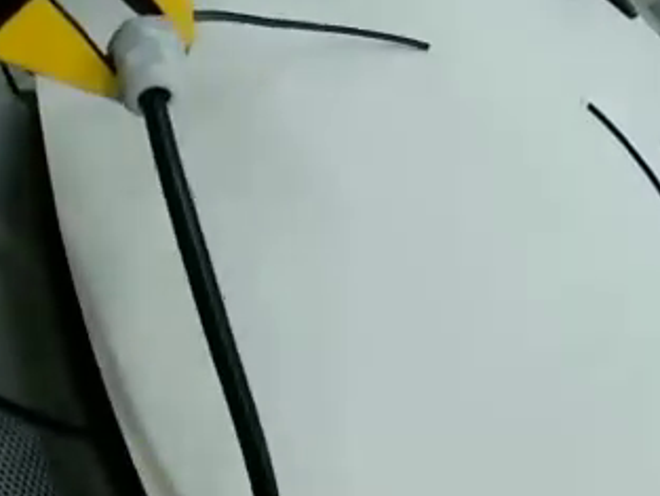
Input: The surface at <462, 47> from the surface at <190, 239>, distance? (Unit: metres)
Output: 0.357
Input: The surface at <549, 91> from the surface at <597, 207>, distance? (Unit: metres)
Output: 0.135
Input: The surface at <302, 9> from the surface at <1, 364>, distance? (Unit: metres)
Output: 0.336
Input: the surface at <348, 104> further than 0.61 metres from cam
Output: no
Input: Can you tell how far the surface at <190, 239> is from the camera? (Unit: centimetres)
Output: 9.7
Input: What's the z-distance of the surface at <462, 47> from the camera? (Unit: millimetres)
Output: 364
